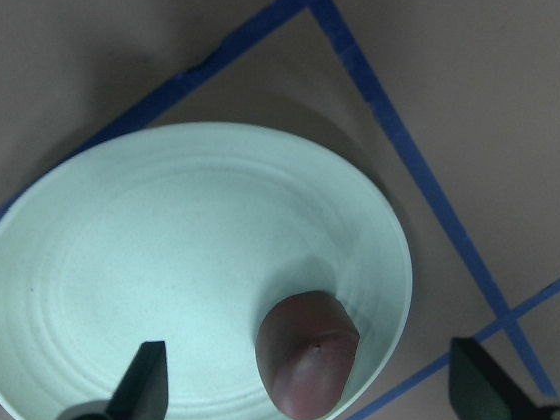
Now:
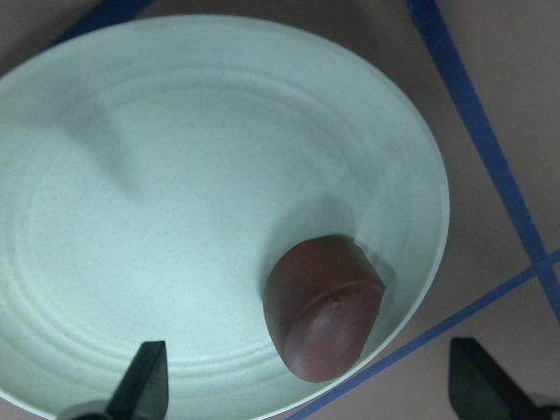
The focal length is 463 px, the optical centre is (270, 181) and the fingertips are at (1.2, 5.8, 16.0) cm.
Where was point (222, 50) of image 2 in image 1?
[223, 144]
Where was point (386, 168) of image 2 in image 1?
[358, 235]
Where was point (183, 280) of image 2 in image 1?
[187, 328]
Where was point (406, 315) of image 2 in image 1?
[381, 361]
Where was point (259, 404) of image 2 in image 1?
out of view
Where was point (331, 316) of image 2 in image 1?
[312, 360]
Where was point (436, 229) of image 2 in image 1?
[402, 285]
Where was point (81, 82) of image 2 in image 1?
[112, 168]
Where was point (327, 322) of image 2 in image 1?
[309, 365]
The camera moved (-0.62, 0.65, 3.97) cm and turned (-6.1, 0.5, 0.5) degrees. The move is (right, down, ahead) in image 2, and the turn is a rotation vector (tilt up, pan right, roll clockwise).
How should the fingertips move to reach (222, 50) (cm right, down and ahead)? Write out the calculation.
Same point in image 1: (223, 144)
Lens distortion: small
Without the rotation = (223, 144) rotated by (6.1, -0.5, -0.5) degrees = (218, 94)
Parallax in y = 94 - 50 = 44 px
Pixels from centre = 94 - 181 = -87 px
Depth = (focal length * move down - pixels from centre * move ahead) / parallax = (463 * 0.65 - (-87) * 3.97) / 44 = (300.95 - (-345.39)) / 44 = 646.34 / 44 = 14.7 cm
Right of the camera = (x - centre x) * depth / focal length = (222 - 270) * 14.7 / 463 = -1.5 cm
Down from the camera = (y - centre y) * depth / focal length = (50 - 181) * 14.7 / 463 = -4.2 cm
From the fingertips = (right, down, depth) - fingertips = (-1.5, -4.2, 14.7) - (1.2, 5.8, 16.0) = (-2.7, -10.0, -1.3) cm
Between the fingers? no
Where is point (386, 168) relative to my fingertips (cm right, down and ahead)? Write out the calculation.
Same point in image 1: (358, 235)
Lens distortion: small
Without the rotation = (358, 235) rotated by (6.1, -0.5, -0.5) degrees = (354, 185)
Parallax in x = 354 - 386 = -32 px
Pixels from centre = 354 - 270 = 84 px
Depth = (focal length * move right - pixels from centre * move ahead) / parallax = (463 * (-0.62) - 84 * 3.97) / (-32) = (-287.06 - 333.48) / (-32) = -620.54 / (-32) = 19.4 cm
Right of the camera = (x - centre x) * depth / focal length = (386 - 270) * 19.4 / 463 = 4.9 cm
Down from the camera = (y - centre y) * depth / focal length = (168 - 181) * 19.4 / 463 = -0.5 cm
From the fingertips = (right, down, depth) - fingertips = (4.9, -0.5, 19.4) - (1.2, 5.8, 16.0) = (3.7, -6.3, 3.4) cm
Between the fingers? no
